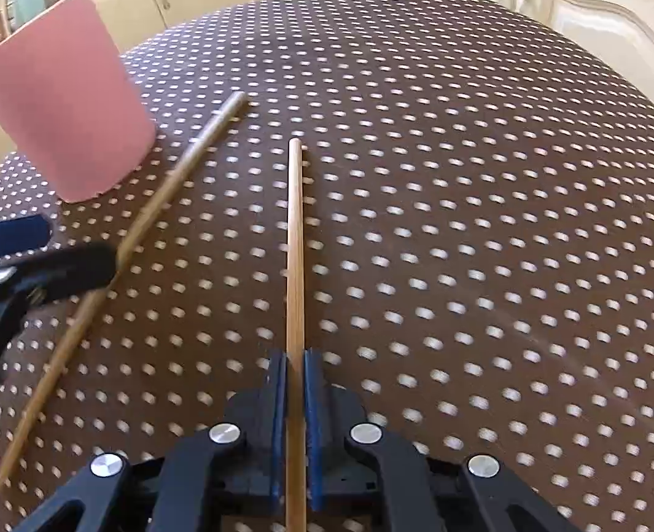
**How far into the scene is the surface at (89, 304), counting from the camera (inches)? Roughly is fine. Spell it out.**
six inches

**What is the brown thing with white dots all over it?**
A tablecloth or table covering

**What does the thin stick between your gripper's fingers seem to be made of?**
Wood

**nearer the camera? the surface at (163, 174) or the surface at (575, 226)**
the surface at (575, 226)

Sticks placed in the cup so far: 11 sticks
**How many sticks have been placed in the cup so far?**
11 sticks

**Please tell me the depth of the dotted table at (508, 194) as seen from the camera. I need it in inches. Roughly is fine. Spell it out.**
six inches

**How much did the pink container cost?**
I can't tell the pink container's price from a photo.

